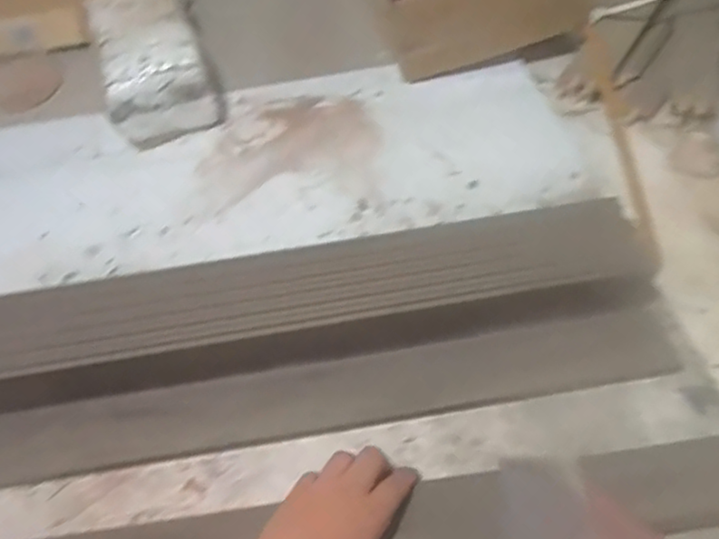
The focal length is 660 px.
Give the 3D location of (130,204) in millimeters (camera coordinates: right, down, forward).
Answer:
(-274, -78, 788)

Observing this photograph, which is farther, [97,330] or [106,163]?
[106,163]

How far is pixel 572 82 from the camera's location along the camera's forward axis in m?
0.838

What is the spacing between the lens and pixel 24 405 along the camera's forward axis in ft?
1.945

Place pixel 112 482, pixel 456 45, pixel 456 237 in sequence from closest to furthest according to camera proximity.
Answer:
pixel 112 482
pixel 456 237
pixel 456 45

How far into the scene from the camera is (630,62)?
2.775 ft

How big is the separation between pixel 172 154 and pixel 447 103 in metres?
0.361

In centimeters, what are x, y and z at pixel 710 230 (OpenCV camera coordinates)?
(37.7, -4.2, 70.7)

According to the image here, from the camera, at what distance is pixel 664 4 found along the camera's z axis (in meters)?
0.880

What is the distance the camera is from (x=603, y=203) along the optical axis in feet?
2.084

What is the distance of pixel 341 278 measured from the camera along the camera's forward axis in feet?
1.960

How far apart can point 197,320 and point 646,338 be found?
1.321 feet

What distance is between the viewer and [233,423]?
57.7cm

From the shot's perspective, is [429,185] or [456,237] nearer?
[456,237]

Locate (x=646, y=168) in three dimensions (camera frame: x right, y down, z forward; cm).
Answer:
(33.4, -11.7, 76.1)

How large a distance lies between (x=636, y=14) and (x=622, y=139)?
0.206 meters

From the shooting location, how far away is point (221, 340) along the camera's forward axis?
578mm

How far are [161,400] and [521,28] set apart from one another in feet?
2.072

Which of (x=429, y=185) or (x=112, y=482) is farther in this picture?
(x=429, y=185)

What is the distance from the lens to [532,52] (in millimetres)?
893

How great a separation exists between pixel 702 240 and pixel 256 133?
0.539 m

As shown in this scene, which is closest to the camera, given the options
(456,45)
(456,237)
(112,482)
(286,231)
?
(112,482)

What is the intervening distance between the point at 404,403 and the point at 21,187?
1.930ft
